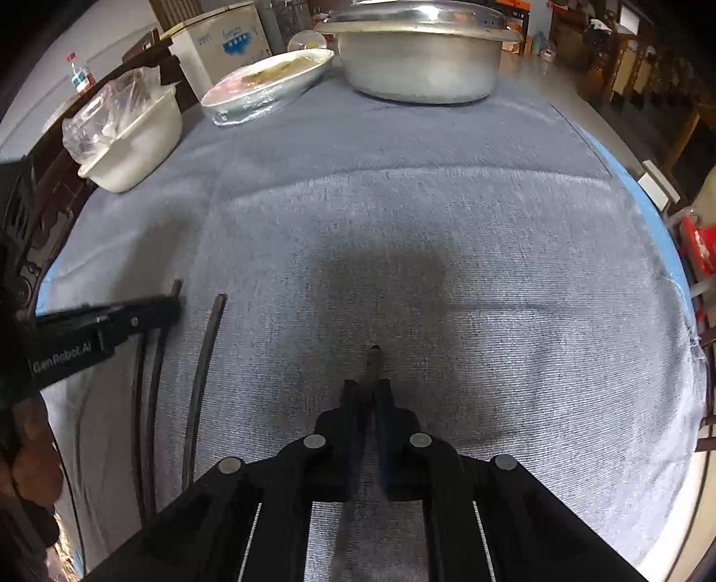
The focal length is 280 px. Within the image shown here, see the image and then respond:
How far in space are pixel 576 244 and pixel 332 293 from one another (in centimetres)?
16.6

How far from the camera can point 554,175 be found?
16.4 cm

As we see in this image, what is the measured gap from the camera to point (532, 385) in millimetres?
117

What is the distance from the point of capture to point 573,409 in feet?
0.355

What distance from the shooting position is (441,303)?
138mm

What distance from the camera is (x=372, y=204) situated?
0.545ft

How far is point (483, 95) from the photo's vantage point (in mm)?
198

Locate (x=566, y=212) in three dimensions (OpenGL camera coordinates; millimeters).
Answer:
(150, 76, -150)

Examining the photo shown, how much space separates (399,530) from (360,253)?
0.148 metres

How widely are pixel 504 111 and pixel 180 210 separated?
0.338 metres

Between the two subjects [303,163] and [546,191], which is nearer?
[546,191]

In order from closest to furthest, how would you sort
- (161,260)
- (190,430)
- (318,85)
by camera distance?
1. (190,430)
2. (161,260)
3. (318,85)

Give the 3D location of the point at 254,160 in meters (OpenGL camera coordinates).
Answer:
(-0.097, 0.139, -0.204)

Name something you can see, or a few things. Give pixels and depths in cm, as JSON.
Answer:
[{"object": "loose chopstick", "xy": [204, 372], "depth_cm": 13.9}]

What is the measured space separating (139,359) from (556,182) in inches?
13.64

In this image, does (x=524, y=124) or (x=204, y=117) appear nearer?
(x=524, y=124)

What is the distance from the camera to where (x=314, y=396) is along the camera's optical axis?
0.422 feet

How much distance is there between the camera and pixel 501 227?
15.1 cm
